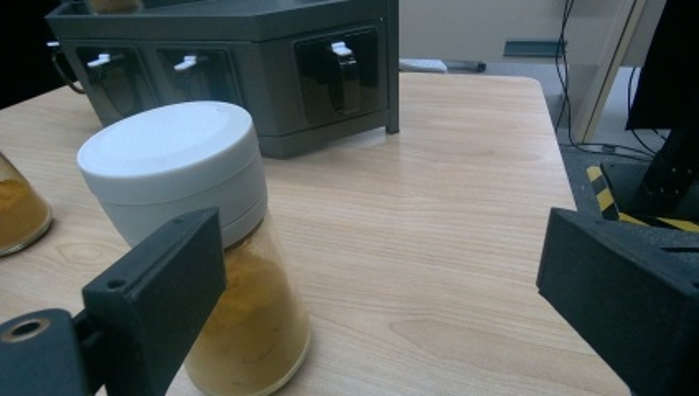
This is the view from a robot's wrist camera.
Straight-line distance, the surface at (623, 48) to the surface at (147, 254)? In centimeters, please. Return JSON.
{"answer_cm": 176.9}

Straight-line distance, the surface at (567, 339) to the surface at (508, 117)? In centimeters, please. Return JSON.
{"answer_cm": 31.0}

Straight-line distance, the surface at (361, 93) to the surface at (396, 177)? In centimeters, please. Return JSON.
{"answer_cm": 10.3}

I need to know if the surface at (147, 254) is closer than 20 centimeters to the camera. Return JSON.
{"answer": true}

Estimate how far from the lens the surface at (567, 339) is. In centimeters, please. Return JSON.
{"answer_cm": 20.7}

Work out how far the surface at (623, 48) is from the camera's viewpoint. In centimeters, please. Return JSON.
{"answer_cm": 134.7}

